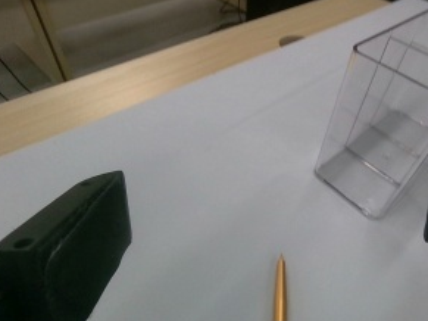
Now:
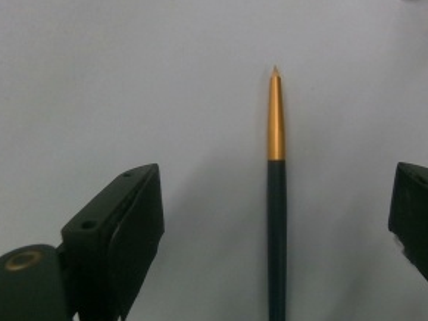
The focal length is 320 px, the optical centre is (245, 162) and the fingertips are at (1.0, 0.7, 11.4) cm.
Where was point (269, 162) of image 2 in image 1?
out of view
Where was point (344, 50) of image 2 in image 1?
[331, 248]
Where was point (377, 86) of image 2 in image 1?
[357, 275]
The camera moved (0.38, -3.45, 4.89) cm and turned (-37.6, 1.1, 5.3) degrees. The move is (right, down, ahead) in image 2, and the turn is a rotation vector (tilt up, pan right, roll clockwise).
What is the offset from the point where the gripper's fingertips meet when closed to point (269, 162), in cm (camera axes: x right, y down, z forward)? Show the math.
In image 1: out of view, so can't triangulate
Estimated depth ~ 13.1 cm
Right of the camera = (x - centre x) * depth / focal length = (269 - 245) * 13.1 / 320 = 1.0 cm
Down from the camera = (y - centre y) * depth / focal length = (162 - 162) * 13.1 / 320 = 0.0 cm
From the fingertips = (right, down, depth) - fingertips = (1.0, 0.0, 13.1) - (1.0, 0.7, 11.4) = (0.0, -0.7, 1.7) cm
Between the fingers? no
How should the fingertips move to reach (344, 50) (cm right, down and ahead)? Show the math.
In image 1: (331, 248)
Lens distortion: small
Corrected for the turn = (331, 248) rotated by (37.6, -1.1, -5.3) degrees = (326, 21)
Shift in y = 21 - 50 = -29 px
Pixels from centre = 21 - 162 = -141 px
Depth = (focal length * move down - pixels from centre * move ahead) / shift = (320 * (-3.45) - (-141) * 4.89) / (-29) = (-1104 - (-689.49)) / (-29) = -414.51 / (-29) = 14.3 cm
Right of the camera = (x - centre x) * depth / focal length = (344 - 245) * 14.3 / 320 = 4.4 cm
Down from the camera = (y - centre y) * depth / focal length = (50 - 162) * 14.3 / 320 = -5.0 cm
From the fingertips = (right, down, depth) - fingertips = (4.4, -5.0, 14.3) - (1.0, 0.7, 11.4) = (3.4, -5.7, 2.9) cm
Between the fingers? no
